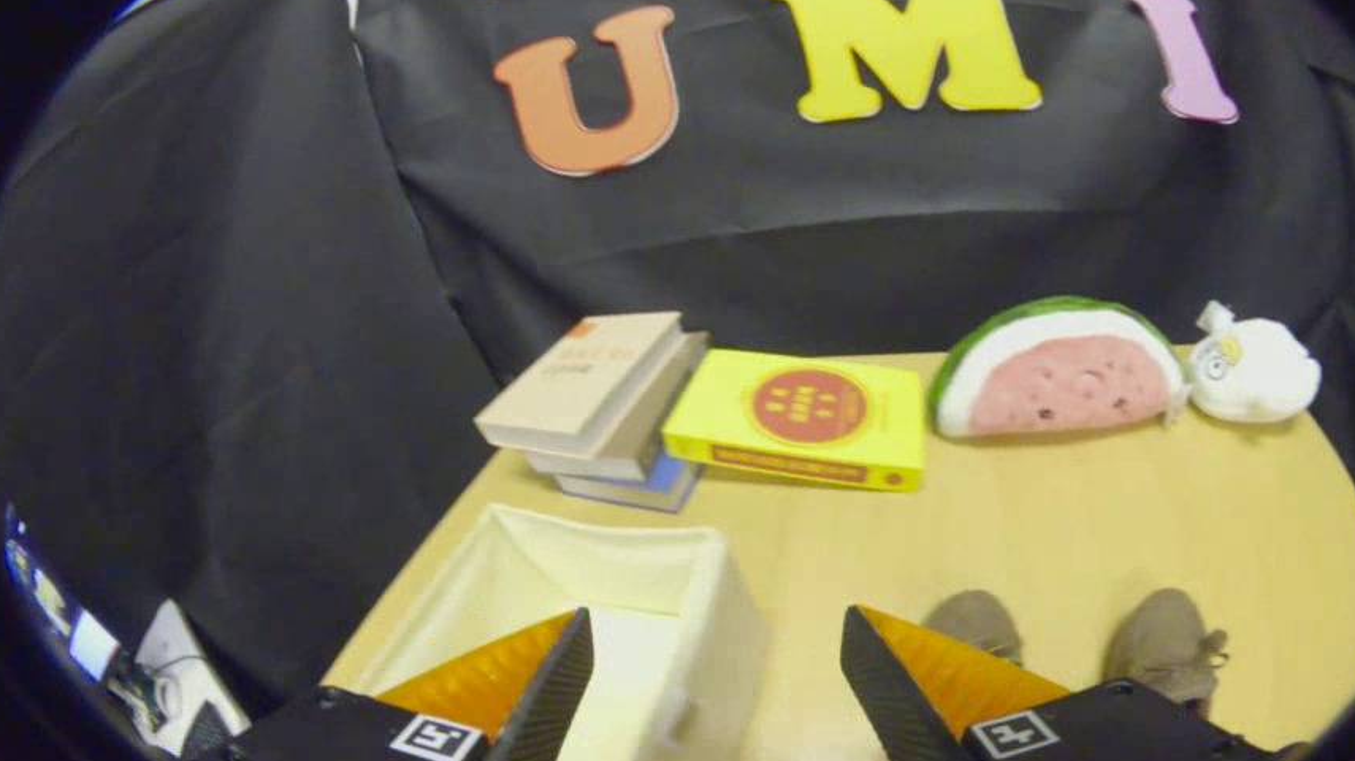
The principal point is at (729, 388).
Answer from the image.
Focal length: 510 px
How is the watermelon-slice plush positioned relative to the camera? Give its x, y, z in centimeters, where the axes are x right, y down, z forward. [35.1, -2.7, 44.2]
Hey, could you tell me where the yellow book sits relative to the gripper camera? Give me x, y, z in centimeters, with the axes defined as x right, y down, z forward. [6.2, 3.4, 54.3]
